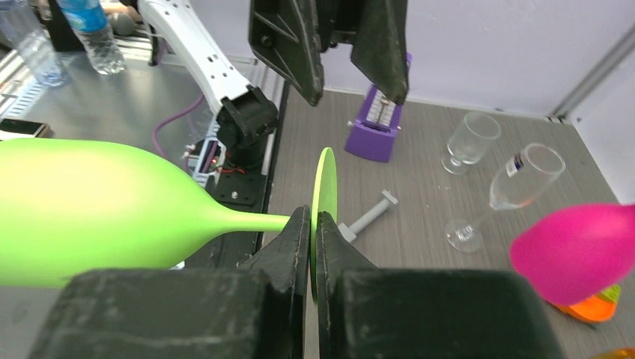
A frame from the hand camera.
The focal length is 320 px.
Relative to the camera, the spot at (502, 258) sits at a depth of 55 centimetres.
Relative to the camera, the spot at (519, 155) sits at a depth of 41 centimetres.
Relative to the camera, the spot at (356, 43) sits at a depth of 23 centimetres.
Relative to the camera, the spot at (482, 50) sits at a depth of 74 centimetres.
